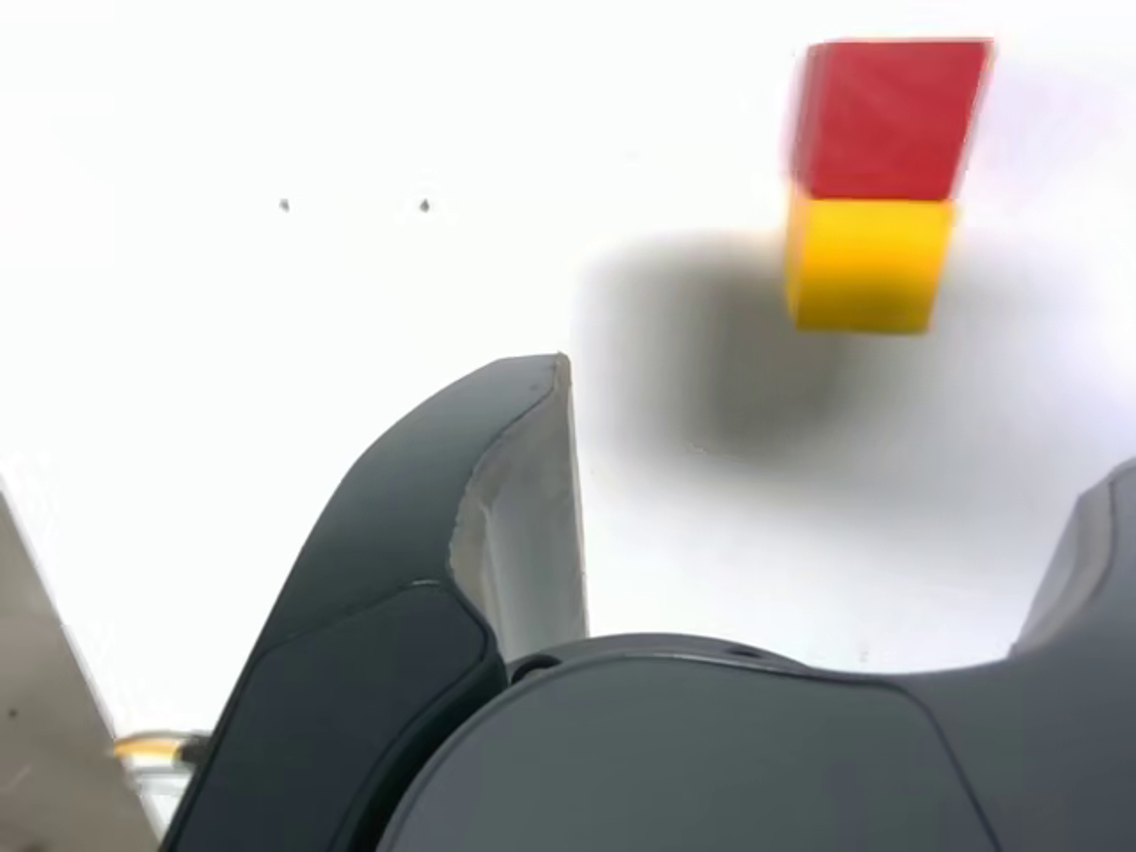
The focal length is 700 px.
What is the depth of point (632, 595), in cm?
33.1
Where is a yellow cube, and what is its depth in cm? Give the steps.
Position in the image: (861, 258)
Edges: (861, 330), (872, 201)
Size in the image = √((872 - 861)² + (330 - 201)²) = 129 px
Physical size ≈ 3.9 cm
Distance = focal length · physical size / size in the image = 700 · 3.9 / 129 = 21.2 cm
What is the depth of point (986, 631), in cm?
30.5
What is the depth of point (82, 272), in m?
0.300
